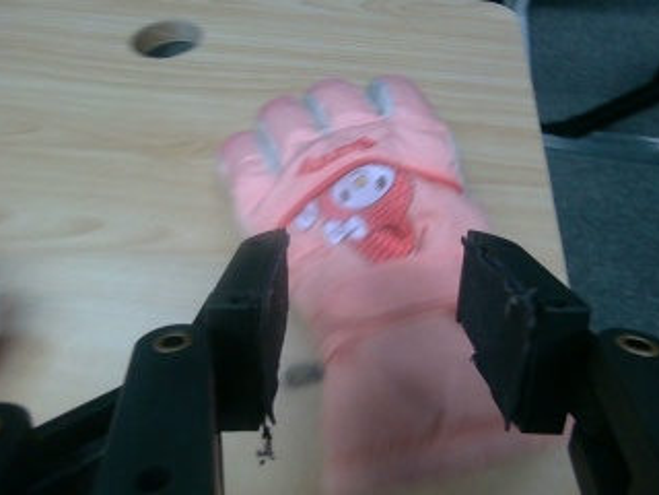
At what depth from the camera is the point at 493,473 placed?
15.7 cm

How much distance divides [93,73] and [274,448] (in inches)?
10.47

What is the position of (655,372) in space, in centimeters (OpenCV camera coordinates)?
(4.5, 1.7, 6.1)

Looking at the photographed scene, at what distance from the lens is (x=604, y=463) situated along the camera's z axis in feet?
0.207

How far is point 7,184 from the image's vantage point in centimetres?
23.8

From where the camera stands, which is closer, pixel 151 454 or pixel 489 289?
pixel 151 454

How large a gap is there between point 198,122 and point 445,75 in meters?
0.160

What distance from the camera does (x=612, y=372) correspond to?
0.061 metres

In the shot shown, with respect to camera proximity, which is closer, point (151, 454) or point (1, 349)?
point (151, 454)

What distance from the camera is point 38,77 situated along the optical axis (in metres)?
0.292

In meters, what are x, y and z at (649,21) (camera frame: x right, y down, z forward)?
(1.058, -0.745, 1.462)

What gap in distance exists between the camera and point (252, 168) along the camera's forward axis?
0.200 m

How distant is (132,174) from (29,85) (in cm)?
11.7

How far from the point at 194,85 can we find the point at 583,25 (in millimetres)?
1601

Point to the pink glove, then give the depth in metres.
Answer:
(363, 221), 0.175 metres

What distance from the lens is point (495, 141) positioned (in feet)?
0.838

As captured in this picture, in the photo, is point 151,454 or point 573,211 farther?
point 573,211

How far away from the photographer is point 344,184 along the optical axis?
180 millimetres

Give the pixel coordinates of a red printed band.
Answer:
(326, 159)
